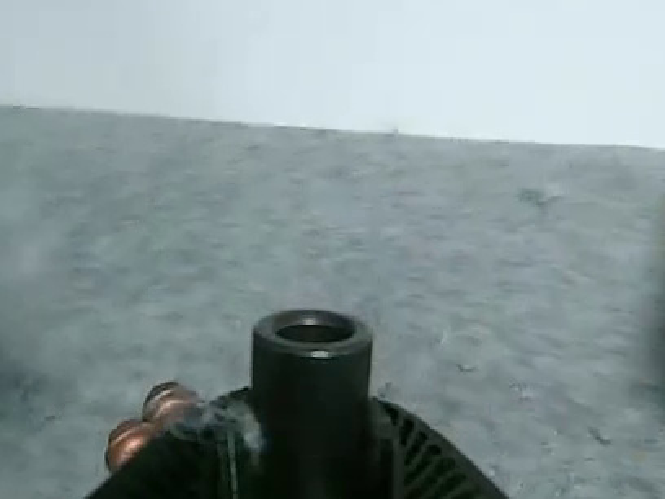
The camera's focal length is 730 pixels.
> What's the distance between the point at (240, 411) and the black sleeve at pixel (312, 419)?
12 mm
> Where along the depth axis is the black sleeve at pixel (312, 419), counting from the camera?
105 mm
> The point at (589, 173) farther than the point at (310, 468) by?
308 mm
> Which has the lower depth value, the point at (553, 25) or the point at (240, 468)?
The point at (240, 468)
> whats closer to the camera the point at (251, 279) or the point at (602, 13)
The point at (251, 279)
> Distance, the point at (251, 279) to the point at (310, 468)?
238 mm
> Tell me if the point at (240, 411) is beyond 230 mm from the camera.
No
